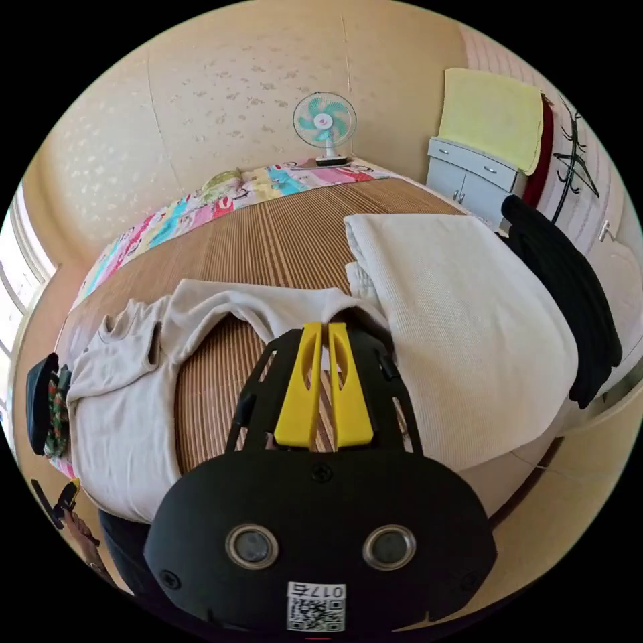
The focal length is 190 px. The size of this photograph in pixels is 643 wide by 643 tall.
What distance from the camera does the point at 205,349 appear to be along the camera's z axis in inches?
11.28

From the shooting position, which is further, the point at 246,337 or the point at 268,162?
the point at 268,162

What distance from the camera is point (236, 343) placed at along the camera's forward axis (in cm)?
28.4

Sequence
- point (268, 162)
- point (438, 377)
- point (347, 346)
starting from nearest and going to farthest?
point (347, 346)
point (438, 377)
point (268, 162)

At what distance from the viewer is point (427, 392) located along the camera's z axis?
0.137 m

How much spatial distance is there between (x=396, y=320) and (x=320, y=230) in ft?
1.247

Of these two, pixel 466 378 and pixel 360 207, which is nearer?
pixel 466 378

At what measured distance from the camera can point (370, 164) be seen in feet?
2.723

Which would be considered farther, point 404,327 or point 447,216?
point 447,216

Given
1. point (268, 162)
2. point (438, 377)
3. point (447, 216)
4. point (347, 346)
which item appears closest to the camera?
point (347, 346)

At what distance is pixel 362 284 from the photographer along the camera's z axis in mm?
300

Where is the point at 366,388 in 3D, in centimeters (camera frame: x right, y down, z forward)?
(1.9, 2.6, 7.6)

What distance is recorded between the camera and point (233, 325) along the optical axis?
11.90 inches

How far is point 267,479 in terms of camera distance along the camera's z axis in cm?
4.2

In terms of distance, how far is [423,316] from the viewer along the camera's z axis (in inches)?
6.61

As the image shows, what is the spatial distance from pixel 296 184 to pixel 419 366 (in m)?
0.901

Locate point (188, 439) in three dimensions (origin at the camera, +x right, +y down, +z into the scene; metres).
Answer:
(-0.197, 0.162, 0.205)

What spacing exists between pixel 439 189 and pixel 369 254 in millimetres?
1730

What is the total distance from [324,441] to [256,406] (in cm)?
15.6

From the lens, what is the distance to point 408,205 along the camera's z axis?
501 millimetres

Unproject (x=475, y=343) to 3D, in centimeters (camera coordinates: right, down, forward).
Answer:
(15.1, 1.5, 14.8)

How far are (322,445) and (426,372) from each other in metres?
0.135

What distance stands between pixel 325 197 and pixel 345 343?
673 millimetres
